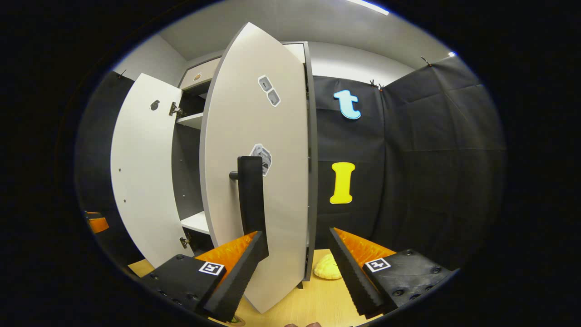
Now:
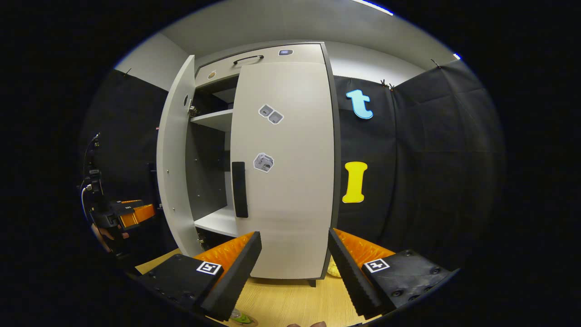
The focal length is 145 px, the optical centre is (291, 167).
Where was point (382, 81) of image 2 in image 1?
[371, 82]
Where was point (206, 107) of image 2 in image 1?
[191, 108]
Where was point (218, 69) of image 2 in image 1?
[203, 71]
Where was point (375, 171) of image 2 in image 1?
[363, 172]
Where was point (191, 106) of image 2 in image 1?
[176, 107]
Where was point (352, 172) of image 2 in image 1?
[339, 173]
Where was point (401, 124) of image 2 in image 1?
[390, 123]
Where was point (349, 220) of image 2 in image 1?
[338, 221]
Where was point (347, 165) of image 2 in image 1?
[333, 166]
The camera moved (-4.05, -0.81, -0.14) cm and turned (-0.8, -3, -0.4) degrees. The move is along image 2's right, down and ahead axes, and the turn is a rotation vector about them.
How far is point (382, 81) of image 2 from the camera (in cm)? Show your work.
In image 1: (371, 82)
Lens distortion: too large to triangulate
Estimated depth ~ 88.1 cm
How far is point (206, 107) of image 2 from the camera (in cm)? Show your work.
In image 1: (191, 108)
Lens distortion: too large to triangulate
Estimated depth ~ 50.8 cm
